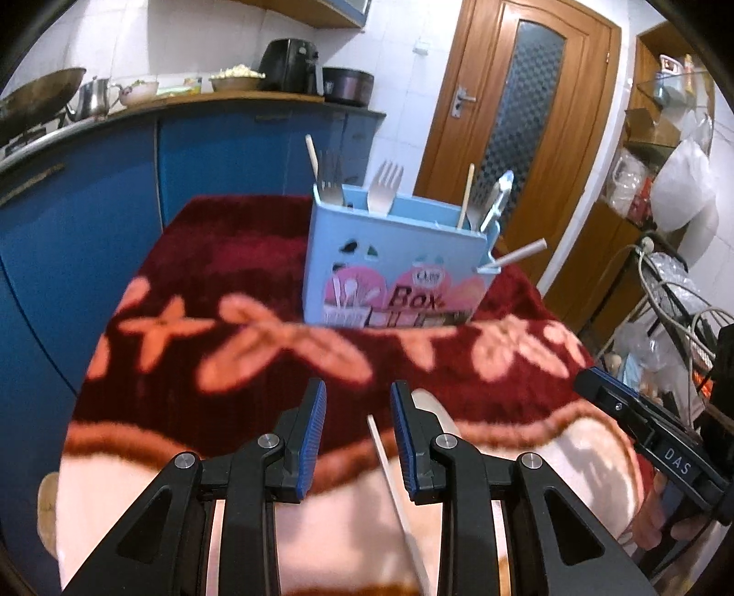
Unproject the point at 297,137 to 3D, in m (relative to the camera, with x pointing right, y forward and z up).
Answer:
(-0.210, 0.791, 0.586)

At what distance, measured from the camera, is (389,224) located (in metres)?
0.198

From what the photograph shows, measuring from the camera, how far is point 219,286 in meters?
0.276

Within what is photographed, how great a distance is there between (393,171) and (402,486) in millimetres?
249

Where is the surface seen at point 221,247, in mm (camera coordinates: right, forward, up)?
(-174, 319, 83)

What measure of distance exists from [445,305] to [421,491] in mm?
224

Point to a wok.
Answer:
(36, 98)

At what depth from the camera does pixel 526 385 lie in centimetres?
24.2

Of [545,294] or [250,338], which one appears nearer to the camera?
[250,338]

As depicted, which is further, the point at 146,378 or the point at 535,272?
the point at 535,272

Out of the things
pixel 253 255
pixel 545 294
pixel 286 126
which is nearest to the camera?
pixel 253 255

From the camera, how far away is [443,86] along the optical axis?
103.5 centimetres

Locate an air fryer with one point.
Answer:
[288,63]

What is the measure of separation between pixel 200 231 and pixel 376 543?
0.405m

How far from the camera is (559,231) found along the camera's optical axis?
1.202 meters

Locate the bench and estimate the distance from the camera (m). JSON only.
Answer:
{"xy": [239, 256], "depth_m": 0.311}

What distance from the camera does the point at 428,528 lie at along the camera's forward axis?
0.447 ft

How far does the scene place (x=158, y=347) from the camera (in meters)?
0.193

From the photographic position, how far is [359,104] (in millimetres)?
1116

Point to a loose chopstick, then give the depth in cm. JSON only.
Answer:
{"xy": [389, 481], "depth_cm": 15.8}

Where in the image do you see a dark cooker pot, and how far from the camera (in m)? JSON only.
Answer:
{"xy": [347, 85], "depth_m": 1.005}

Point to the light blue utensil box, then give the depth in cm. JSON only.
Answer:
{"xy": [394, 271], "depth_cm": 22.7}

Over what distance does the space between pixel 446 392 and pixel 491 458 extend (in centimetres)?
15.3
